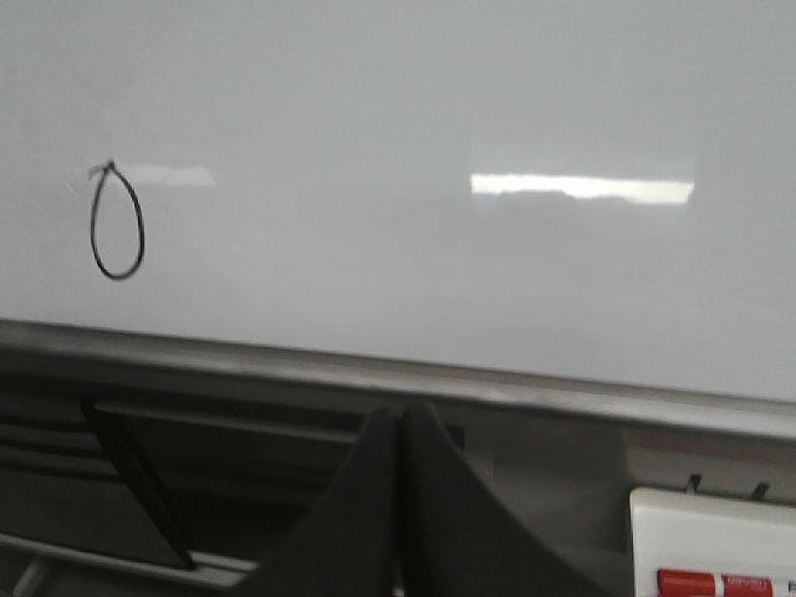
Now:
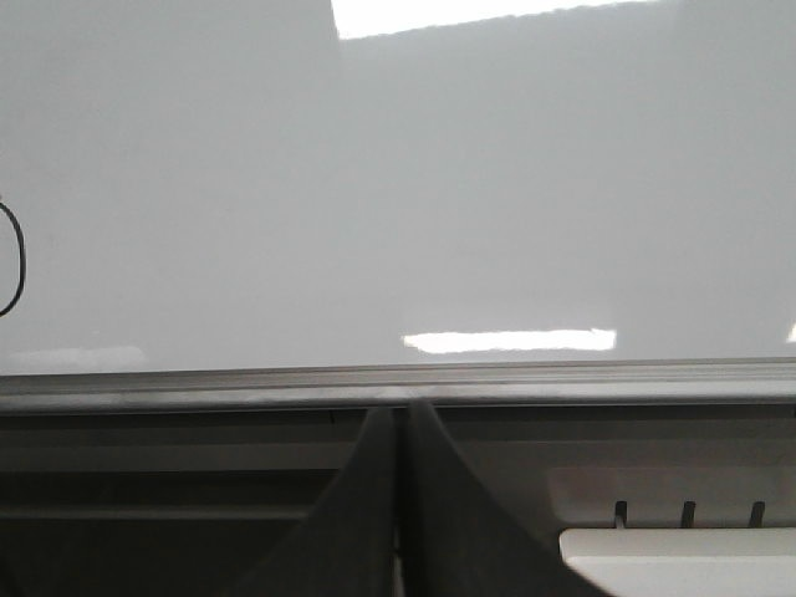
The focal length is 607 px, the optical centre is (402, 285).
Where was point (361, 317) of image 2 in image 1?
[467, 317]
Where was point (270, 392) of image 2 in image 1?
[378, 378]
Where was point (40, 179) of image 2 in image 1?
[150, 145]
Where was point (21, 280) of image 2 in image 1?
[141, 247]
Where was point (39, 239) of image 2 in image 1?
[155, 207]
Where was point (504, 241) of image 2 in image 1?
[625, 258]
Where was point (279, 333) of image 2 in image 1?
[386, 324]
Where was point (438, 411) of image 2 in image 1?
[536, 411]
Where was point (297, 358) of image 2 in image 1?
[403, 349]
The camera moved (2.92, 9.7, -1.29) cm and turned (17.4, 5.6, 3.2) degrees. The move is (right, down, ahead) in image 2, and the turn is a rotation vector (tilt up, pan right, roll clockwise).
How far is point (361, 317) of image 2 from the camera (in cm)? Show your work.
In image 1: (467, 317)
Lens distortion: small
Without the rotation = (467, 317) rotated by (-17.4, -5.6, -3.2) degrees = (416, 508)
Shift in y = 508 − 317 = 191 px
Pixels from centre = 508 − 285 = 223 px
Depth = (focal length × move down − pixels from centre × move ahead) / shift = (607 × 9.7 − 223 × (-1.29)) / 191 = (5887.9 − (-287.67)) / 191 = 6175.57 / 191 = 32.3 cm
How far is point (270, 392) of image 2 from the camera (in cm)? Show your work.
In image 1: (378, 378)
Lens distortion: small
Without the rotation = (378, 378) rotated by (-17.4, -5.6, -3.2) degrees = (324, 588)
Shift in y = 588 − 392 = 196 px
Pixels from centre = 588 − 285 = 303 px
Depth = (focal length × move down − pixels from centre × move ahead) / shift = (607 × 9.7 − 303 × (-1.29)) / 196 = (5887.9 − (-390.87)) / 196 = 6278.77 / 196 = 32.0 cm
